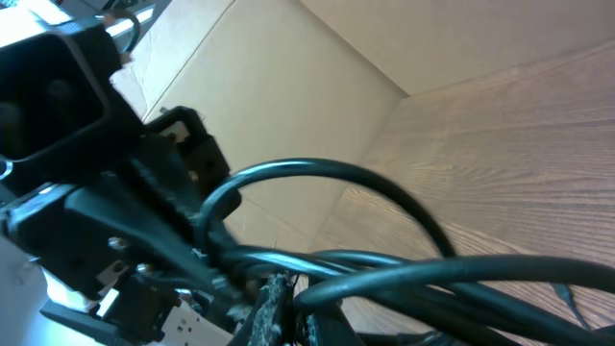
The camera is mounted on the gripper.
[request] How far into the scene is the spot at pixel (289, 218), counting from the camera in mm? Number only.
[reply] 1089
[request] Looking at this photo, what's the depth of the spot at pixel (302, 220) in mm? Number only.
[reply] 1098
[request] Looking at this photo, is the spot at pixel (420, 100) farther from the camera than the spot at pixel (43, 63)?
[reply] yes
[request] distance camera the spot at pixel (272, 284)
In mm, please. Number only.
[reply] 81
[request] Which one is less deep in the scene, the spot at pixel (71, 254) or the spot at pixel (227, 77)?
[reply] spot at pixel (71, 254)
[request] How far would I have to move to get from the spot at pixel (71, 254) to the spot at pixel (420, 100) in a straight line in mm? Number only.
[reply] 1009
